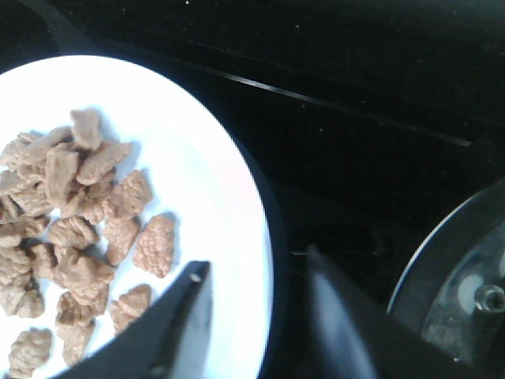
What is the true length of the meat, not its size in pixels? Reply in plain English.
2.3 centimeters end to end.
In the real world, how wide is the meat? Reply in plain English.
That'd be about 1.3 centimeters.
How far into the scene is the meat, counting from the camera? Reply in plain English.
Roughly 17.8 centimeters from the viewpoint.
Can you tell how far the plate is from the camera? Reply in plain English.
I'd say 14.2 centimeters.
